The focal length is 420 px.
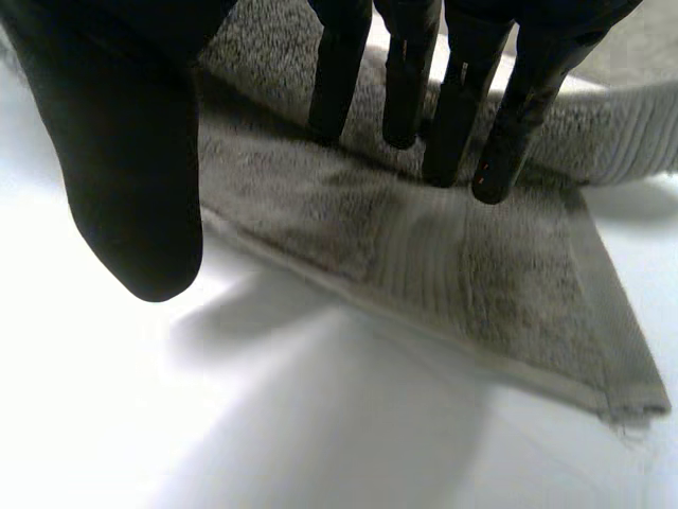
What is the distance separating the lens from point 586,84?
51.8cm

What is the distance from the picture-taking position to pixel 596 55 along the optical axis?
0.51m

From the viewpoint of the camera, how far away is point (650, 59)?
1.578 feet

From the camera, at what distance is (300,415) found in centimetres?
18.6
